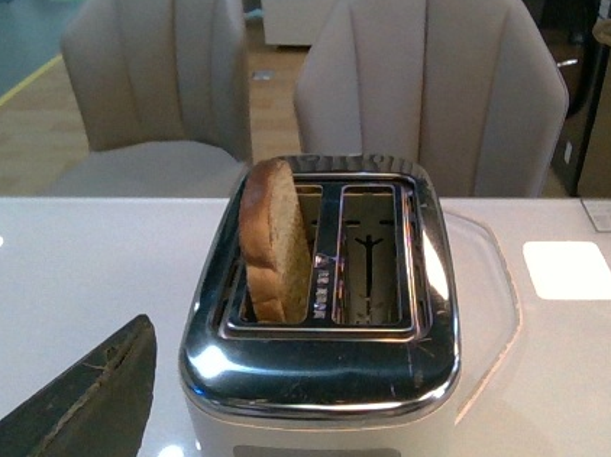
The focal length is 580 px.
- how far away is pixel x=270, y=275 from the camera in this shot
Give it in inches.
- 14 in
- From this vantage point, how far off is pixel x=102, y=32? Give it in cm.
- 140 cm
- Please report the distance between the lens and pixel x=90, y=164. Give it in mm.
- 1469 mm
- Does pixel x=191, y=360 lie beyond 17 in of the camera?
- nope
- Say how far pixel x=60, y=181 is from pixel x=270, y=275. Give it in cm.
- 121 cm
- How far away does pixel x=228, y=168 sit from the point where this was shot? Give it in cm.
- 142 cm
